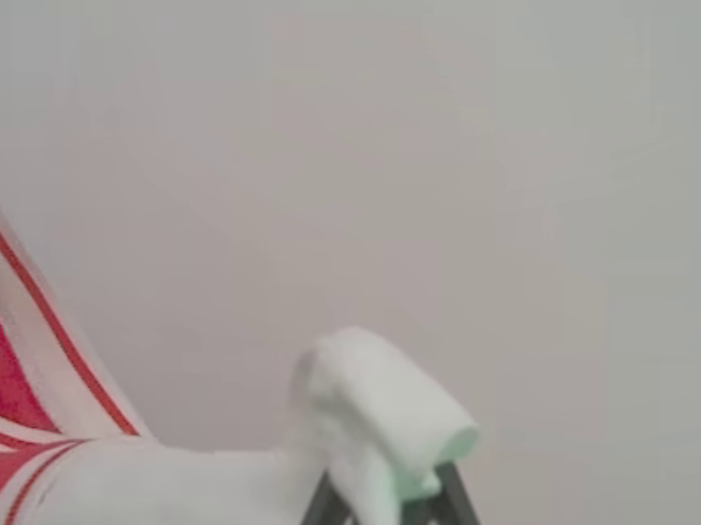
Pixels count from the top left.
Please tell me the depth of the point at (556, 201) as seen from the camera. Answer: 33 cm
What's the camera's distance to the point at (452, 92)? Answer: 34 cm
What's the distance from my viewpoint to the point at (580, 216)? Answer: 32 cm
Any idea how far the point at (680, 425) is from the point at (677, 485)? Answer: 2 cm
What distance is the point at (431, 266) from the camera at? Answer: 36 cm
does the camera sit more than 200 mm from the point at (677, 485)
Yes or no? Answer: yes
